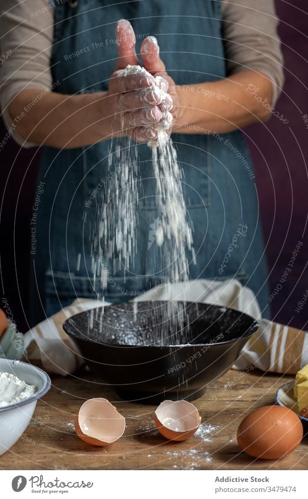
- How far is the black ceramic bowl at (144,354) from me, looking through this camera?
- 78.9 cm
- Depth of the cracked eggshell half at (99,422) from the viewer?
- 76.2 cm
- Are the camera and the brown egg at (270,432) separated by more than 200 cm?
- no
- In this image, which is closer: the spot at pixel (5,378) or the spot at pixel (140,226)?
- the spot at pixel (5,378)
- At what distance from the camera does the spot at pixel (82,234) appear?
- 117.1 cm
